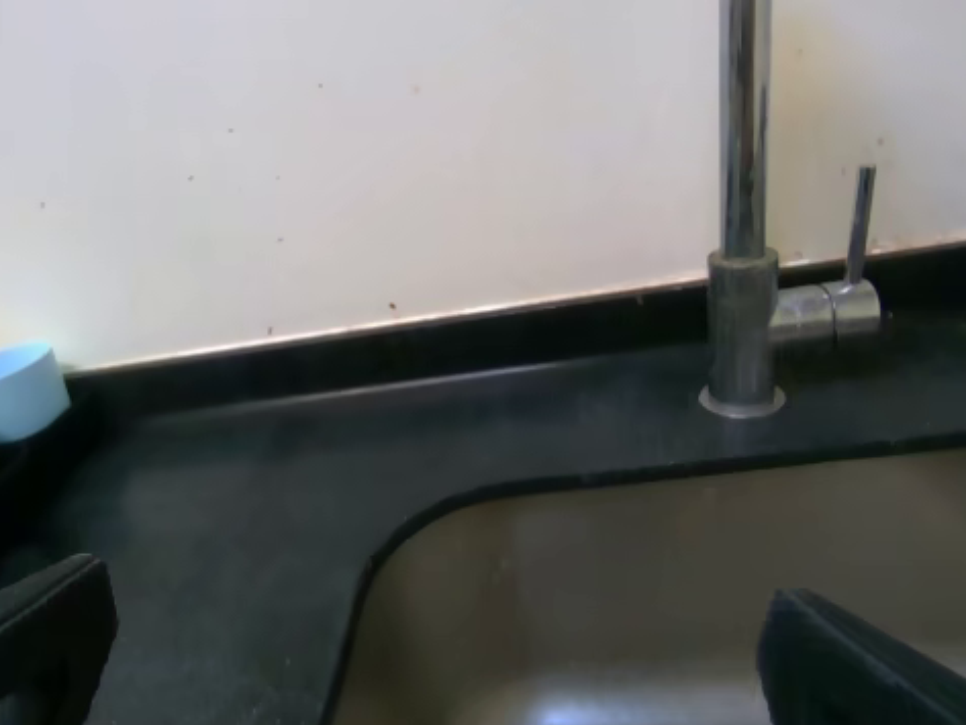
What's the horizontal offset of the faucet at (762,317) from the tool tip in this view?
Right: 18.0cm
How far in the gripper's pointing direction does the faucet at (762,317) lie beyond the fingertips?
28.3cm
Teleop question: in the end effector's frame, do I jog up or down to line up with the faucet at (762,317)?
Down
